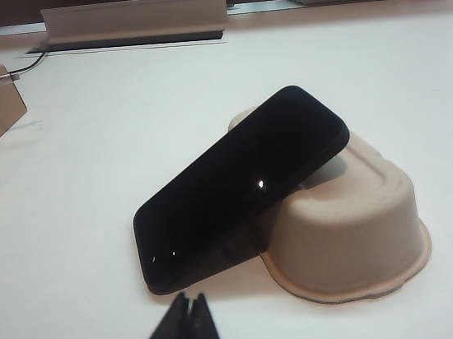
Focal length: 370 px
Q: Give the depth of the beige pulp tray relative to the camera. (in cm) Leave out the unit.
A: 21.3
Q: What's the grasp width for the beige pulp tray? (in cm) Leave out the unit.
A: 10.2
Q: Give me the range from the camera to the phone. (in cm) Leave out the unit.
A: 24.7
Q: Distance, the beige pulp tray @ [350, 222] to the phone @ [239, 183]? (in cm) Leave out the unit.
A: 7.4
